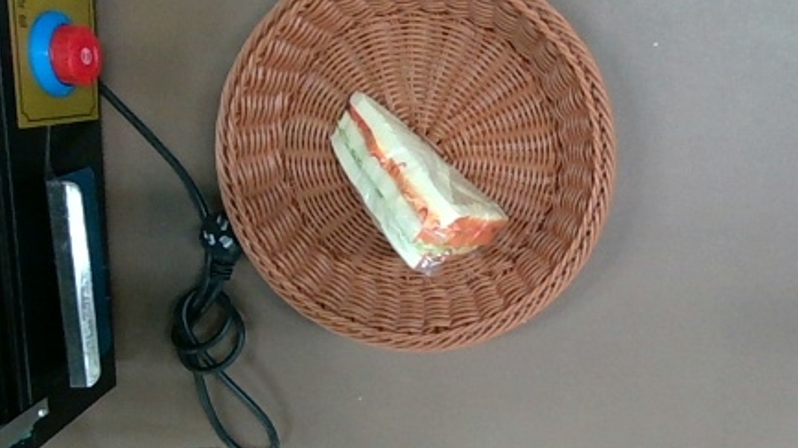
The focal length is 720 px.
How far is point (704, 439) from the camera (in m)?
0.627
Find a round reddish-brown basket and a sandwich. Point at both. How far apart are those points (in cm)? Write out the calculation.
Round reddish-brown basket: at (544, 56), depth ≈ 52.2 cm
Sandwich: at (415, 185), depth ≈ 47.6 cm
Difference across the image ≈ 13.2 cm
Depth difference = 52.2 - 47.6 = 4.6 cm
Straight-line distance = √(difference across the image² + depth difference²) = √(13.2² + 4.6²) = 14.0 cm
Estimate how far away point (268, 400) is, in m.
0.627
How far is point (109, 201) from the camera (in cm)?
58.9
